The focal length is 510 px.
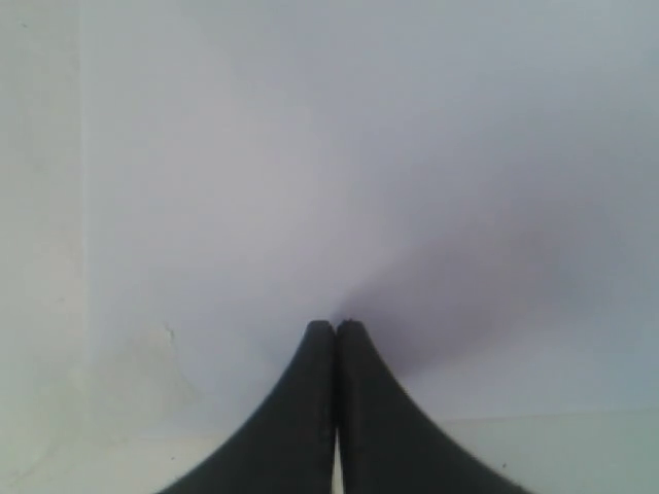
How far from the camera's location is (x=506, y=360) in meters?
0.132

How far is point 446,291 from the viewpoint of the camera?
0.428 feet

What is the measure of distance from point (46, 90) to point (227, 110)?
42mm

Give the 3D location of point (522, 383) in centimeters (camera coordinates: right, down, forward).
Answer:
(5.0, 4.1, 13.3)

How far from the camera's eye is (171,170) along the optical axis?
123mm

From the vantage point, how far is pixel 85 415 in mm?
121

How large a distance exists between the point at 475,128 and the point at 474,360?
0.060 metres

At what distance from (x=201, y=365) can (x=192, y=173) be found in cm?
4.7

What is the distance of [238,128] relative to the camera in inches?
4.92

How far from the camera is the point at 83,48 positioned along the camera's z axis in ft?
0.398

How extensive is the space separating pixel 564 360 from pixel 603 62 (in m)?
0.079

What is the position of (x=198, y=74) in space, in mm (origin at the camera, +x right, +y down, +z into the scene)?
(-32, -36, 124)

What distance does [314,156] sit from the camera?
0.417 ft

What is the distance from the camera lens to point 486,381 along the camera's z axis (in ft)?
0.432

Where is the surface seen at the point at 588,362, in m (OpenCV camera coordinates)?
(0.068, 0.037, 0.134)

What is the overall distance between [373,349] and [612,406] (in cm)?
7.8

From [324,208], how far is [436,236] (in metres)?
0.030

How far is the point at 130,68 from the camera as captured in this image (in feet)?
0.401
